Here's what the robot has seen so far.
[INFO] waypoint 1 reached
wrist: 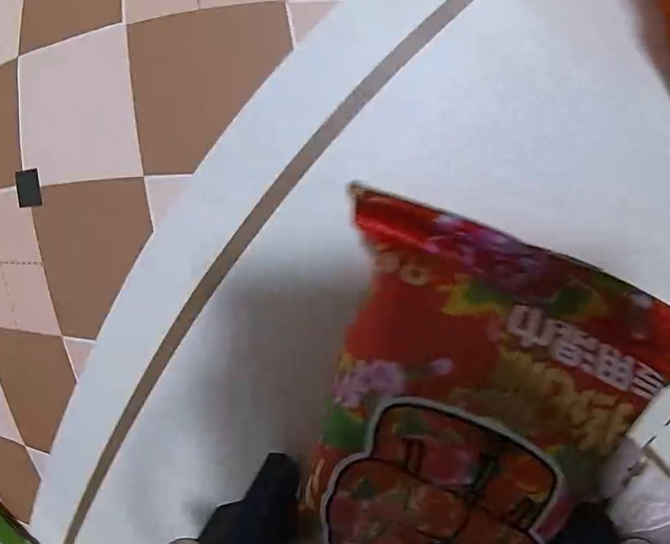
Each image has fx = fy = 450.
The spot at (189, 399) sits 106 mm from the camera.
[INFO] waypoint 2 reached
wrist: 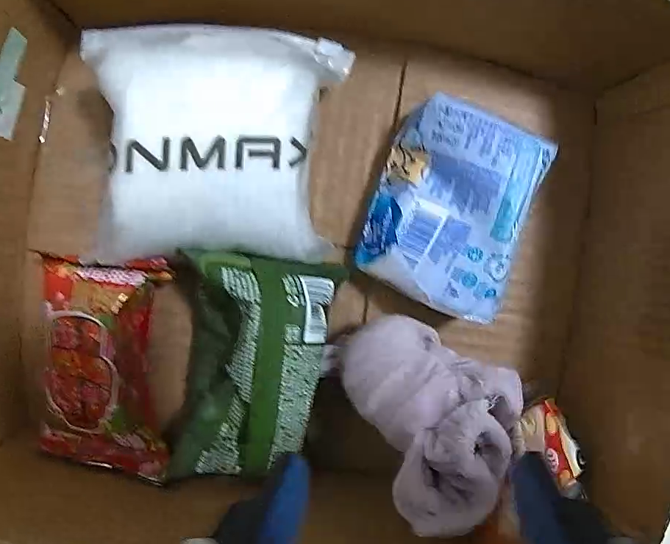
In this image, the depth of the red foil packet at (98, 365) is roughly 180 mm.
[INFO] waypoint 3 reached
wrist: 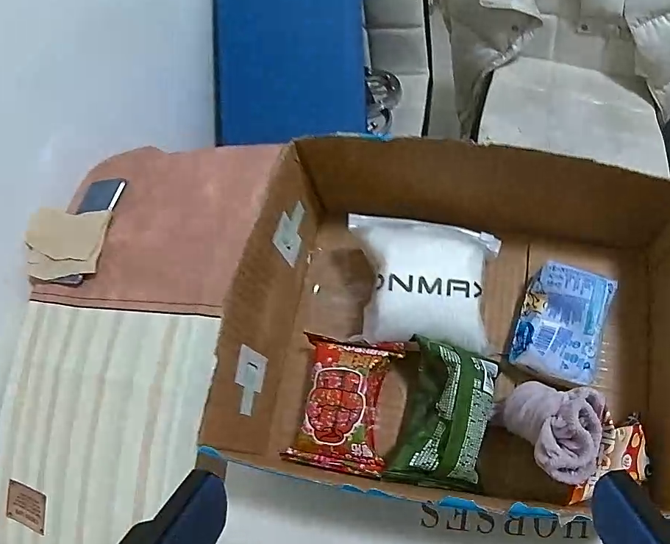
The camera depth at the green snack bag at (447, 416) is 296 mm.
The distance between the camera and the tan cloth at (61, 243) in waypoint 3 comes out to 526 mm.
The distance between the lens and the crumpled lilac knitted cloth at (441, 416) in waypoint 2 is 147 mm.
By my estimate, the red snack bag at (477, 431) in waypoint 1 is 72 mm from the camera.
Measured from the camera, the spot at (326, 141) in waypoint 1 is 92 mm away.
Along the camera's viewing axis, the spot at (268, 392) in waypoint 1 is 102 mm out.
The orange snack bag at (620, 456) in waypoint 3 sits 244 mm from the camera.
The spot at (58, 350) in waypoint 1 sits 113 mm from the camera.
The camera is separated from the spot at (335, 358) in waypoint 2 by 203 mm.
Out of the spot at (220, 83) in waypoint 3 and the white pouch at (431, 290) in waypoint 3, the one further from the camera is the spot at (220, 83) in waypoint 3.
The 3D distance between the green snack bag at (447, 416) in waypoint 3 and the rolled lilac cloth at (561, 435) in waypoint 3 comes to 83 mm.
